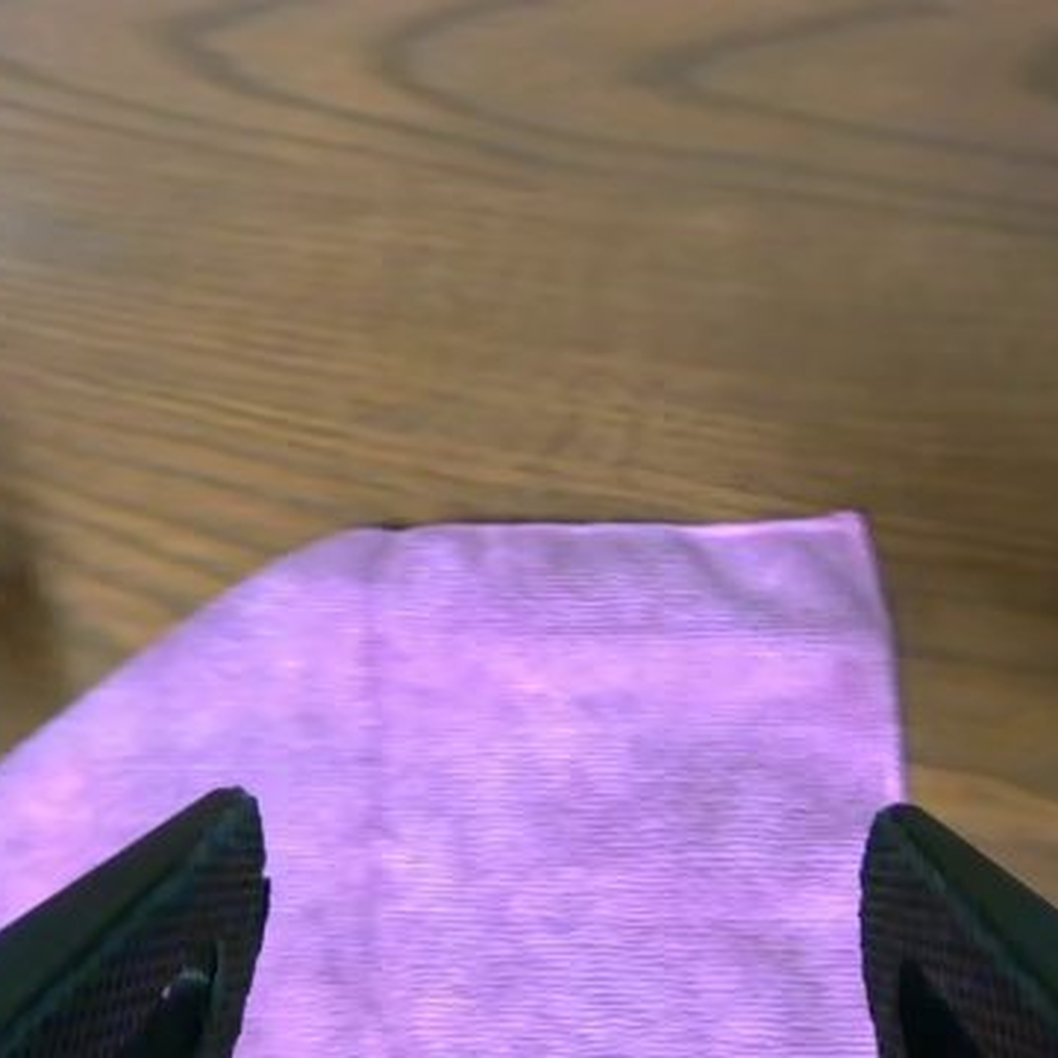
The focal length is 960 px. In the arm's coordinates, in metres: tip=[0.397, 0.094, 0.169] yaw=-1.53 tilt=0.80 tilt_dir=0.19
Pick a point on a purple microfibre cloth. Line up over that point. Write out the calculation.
Purple microfibre cloth: pixel (548, 721)
Going straight down, the gripper lands at: (663, 883)
Gap right in the image ≈ -0.031 m
Gap up in the image ≈ 0.044 m
Image right, in the arm's axes = (cos(yaw), sin(yaw)) = (cos(-1.53), sin(-1.53)) = (0.041, -0.999)
Image up, in the arm's axes = (-sin(yaw), cos(yaw)) = (0.999, 0.041)
Move = gap right × image right + gap up × image up = -0.031 × (0.041, -0.999) + 0.044 × (0.999, 0.041) = (0.043, 0.033) m
Target = tip + move = (0.397, 0.094) + (0.043, 0.033) = (0.440, 0.127) m
Distance to move = √(0.043² + 0.033²) = 0.054 m
Lined up already (within 0.02 m)? 0.054 ≥ 0.02, so no
